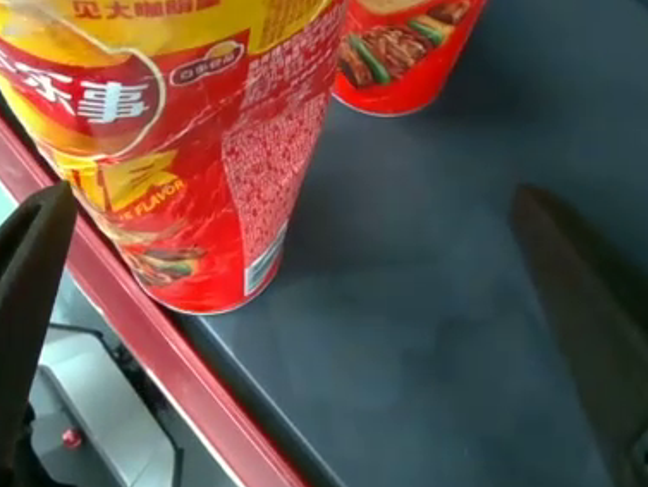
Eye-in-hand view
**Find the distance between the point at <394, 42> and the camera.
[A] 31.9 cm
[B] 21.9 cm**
[B]

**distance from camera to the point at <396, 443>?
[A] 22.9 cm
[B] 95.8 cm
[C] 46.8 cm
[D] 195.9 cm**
[A]

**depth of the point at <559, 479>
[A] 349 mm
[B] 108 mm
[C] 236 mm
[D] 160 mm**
[C]

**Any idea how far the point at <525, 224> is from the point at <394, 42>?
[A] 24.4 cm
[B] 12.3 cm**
[B]

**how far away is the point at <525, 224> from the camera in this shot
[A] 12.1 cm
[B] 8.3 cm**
[A]

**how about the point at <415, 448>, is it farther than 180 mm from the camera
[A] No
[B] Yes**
[B]

